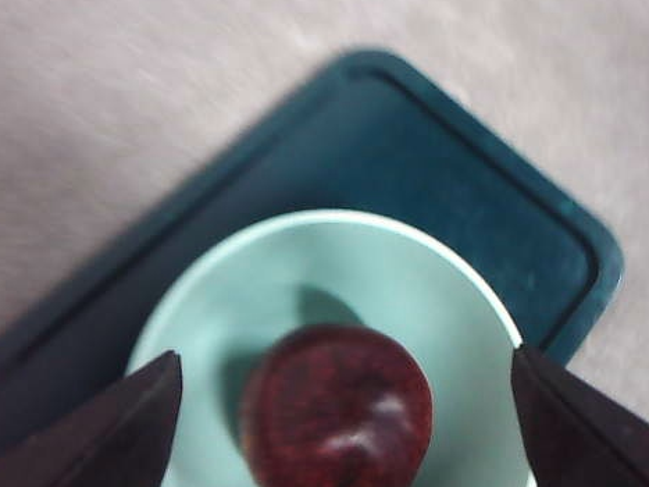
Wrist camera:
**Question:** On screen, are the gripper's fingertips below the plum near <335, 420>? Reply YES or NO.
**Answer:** NO

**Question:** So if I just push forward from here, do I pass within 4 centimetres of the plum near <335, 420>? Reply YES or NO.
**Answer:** NO

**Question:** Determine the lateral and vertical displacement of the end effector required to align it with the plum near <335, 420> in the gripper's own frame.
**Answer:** left by 0.5 centimetres; down by 5.1 centimetres

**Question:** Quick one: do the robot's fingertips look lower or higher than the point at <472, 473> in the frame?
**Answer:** higher

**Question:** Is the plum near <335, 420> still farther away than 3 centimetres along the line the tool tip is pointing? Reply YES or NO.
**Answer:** YES

